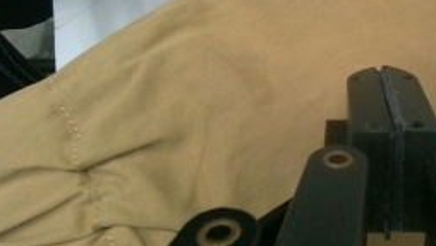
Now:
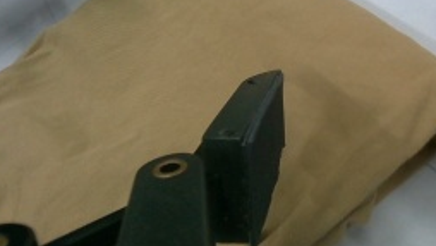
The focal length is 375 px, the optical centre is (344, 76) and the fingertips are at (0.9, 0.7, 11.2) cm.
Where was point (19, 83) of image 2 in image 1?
[195, 13]
